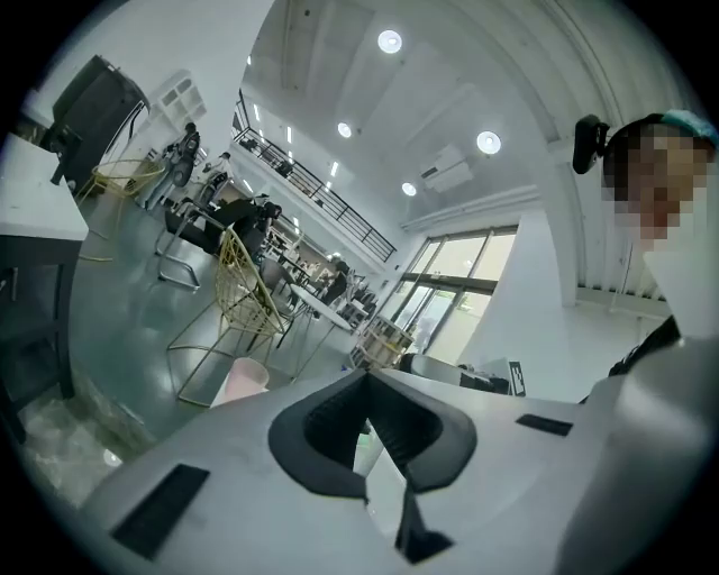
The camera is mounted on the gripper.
Tell me how far into the scene the spot at (436,257) sits, measured from the camera. Answer in meters. Number only.
=> 4.93
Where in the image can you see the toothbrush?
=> No toothbrush in view
Out of the spot at (493,231) and the spot at (443,183), which is closer in?
=> spot at (493,231)
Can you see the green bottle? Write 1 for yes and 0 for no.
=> 0
